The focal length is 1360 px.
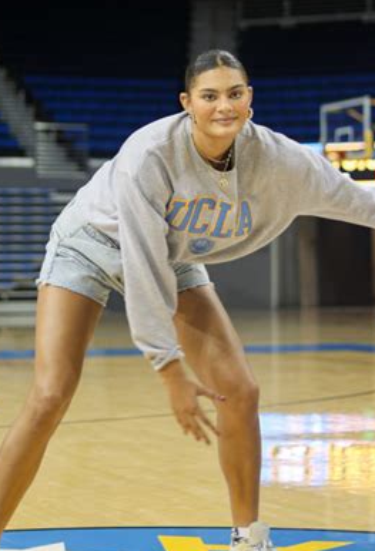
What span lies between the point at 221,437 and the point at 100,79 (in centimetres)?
2238

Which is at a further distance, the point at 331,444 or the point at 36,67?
the point at 36,67

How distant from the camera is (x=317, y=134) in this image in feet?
79.6

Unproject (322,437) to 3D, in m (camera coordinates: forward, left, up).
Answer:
(7.31, -0.73, -0.87)

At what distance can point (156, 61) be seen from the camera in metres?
26.6

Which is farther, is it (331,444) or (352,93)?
(352,93)

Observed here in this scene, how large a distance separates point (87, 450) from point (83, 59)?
20155 millimetres

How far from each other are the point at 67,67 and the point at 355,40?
18.3ft

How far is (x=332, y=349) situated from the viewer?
14105 millimetres

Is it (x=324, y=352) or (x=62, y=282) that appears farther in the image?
(x=324, y=352)

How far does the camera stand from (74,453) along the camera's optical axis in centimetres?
679

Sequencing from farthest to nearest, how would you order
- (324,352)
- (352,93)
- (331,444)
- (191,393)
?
(352,93)
(324,352)
(331,444)
(191,393)

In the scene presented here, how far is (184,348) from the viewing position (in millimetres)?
4101

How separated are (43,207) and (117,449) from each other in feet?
54.7

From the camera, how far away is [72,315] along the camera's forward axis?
386 centimetres

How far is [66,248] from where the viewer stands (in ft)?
12.9

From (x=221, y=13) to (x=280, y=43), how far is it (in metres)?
1.32

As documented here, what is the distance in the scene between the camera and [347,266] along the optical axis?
2562cm

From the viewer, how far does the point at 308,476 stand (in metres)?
6.01

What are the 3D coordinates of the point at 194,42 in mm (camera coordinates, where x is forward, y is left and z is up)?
(26853, -140, 4630)

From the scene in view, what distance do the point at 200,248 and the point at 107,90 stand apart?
22082mm

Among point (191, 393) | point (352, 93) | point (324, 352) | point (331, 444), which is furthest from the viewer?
point (352, 93)

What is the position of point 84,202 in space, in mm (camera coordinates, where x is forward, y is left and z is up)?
(3962, 298, 211)
